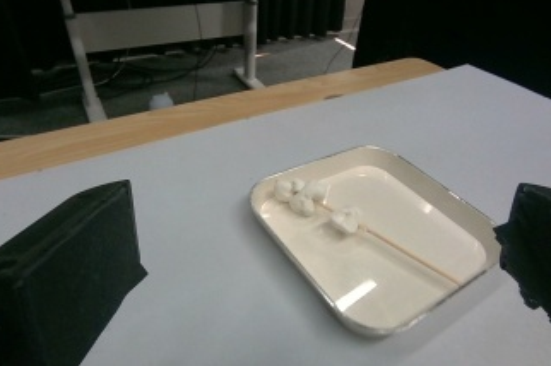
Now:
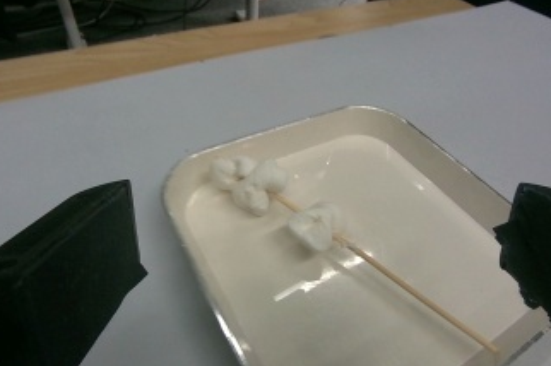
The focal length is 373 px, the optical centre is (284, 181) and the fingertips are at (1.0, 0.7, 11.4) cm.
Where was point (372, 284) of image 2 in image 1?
[384, 254]
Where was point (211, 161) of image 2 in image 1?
[275, 183]
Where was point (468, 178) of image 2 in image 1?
[444, 192]
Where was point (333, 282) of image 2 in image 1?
[360, 253]
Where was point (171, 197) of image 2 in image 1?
[255, 205]
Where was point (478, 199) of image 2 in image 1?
[452, 205]
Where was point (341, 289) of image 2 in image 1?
[366, 257]
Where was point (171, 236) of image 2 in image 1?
[255, 231]
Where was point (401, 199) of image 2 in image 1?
[398, 205]
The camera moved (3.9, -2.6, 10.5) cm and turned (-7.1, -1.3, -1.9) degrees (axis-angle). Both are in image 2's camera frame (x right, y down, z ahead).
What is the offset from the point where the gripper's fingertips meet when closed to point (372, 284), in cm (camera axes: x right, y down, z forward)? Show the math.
Match in image 1: (384, 254)
Lens distortion: small
Corrected for the turn = (384, 254) rotated by (7.1, 1.3, 1.9) degrees = (390, 211)
Disparity in y = 211 - 284 = -73 px
Pixels from centre = 211 - 181 = 30 px
Depth = (focal length * move down - pixels from centre * move ahead) / disparity = (373 * (-2.6) - 30 * 10.5) / (-73) = (-969.8 - 315) / (-73) = -1284.8 / (-73) = 17.6 cm
Right of the camera = (x - centre x) * depth / focal length = (372 - 284) * 17.6 / 373 = 4.2 cm
Down from the camera = (y - centre y) * depth / focal length = (284 - 181) * 17.6 / 373 = 4.9 cm
From the fingertips = (right, down, depth) - fingertips = (4.2, 4.9, 17.6) - (1.0, 0.7, 11.4) = (3.2, 4.2, 6.2) cm
Between the fingers? no
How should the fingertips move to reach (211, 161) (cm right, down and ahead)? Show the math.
Match in image 1: (275, 183)
Lens distortion: small
Corrected for the turn = (275, 183) rotated by (7.1, 1.3, 1.9) degrees = (284, 136)
Disparity in x = 284 - 211 = 73 px
Pixels from centre = 284 - 284 = 0 px
Depth = (focal length * move right - pixels from centre * move ahead) / disparity = (373 * 3.9 - 0 * 10.5) / 73 = (1454.7 - 0) / 73 = 1454.7 / 73 = 19.9 cm
Right of the camera = (x - centre x) * depth / focal length = (211 - 284) * 19.9 / 373 = -3.9 cm
Down from the camera = (y - centre y) * depth / focal length = (161 - 181) * 19.9 / 373 = -1.1 cm
From the fingertips = (right, down, depth) - fingertips = (-3.9, -1.1, 19.9) - (1.0, 0.7, 11.4) = (-4.9, -1.8, 8.5) cm
Between the fingers? no
